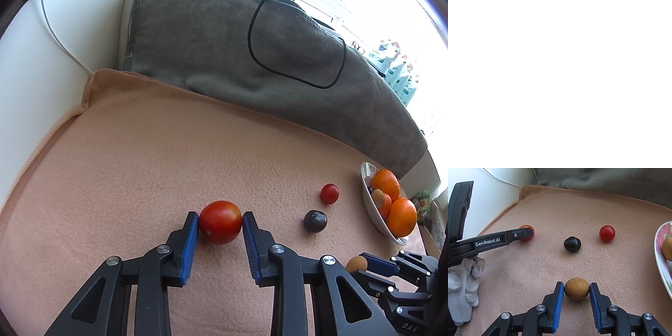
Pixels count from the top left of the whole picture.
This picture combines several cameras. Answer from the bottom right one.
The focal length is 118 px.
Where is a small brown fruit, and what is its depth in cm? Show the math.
Location: (577, 291)
Edge pixels: (576, 277), (576, 300)
Size in pixels = 300 - 277 = 23 px
Real size ≈ 2.4 cm
Distance = focal length × real size / size in pixels = 118 × 2.4 / 23 = 12.3 cm
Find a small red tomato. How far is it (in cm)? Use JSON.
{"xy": [606, 233], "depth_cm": 16.8}
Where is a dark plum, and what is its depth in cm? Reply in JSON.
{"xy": [572, 243], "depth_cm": 16.6}
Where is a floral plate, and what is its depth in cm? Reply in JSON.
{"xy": [667, 273], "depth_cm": 10.7}
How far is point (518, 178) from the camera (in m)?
0.318
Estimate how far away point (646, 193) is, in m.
0.195
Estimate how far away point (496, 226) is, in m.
0.290
